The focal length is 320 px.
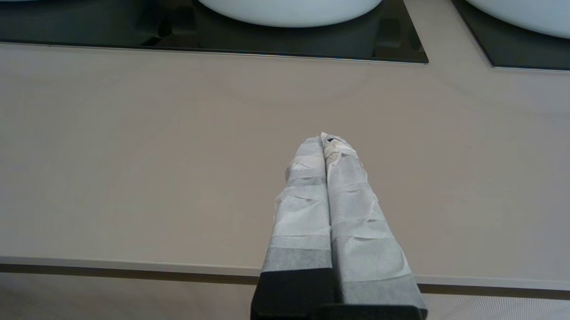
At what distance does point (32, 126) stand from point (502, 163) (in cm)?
42.9

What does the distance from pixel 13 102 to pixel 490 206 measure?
44.9cm

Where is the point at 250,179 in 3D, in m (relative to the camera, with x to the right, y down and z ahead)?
(-0.028, 0.016, 0.263)

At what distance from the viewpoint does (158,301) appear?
0.222m

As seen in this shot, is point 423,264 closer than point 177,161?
Yes

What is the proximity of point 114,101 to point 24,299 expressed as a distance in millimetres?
184

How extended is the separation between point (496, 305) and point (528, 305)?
0.070 ft

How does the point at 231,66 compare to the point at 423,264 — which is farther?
the point at 231,66

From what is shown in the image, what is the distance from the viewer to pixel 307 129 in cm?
29.9

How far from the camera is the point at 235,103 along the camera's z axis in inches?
12.69

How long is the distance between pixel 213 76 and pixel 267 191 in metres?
0.163

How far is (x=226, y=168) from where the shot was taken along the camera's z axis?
27.0 centimetres

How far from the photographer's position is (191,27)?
16.32 inches

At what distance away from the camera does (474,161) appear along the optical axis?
27.4cm

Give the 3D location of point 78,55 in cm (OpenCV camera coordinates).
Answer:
(-23.7, -12.0, 37.5)

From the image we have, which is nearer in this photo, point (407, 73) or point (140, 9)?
point (407, 73)

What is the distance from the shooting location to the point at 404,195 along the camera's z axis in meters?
0.251

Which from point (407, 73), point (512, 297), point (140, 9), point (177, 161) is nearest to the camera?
point (512, 297)

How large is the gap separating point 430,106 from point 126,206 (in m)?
0.293

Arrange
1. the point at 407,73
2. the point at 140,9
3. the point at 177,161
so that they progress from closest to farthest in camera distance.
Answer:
the point at 177,161
the point at 407,73
the point at 140,9

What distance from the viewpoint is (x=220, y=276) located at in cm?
21.4

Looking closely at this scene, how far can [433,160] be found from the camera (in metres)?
0.275

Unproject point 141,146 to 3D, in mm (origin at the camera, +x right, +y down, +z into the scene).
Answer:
(-127, -12, 287)
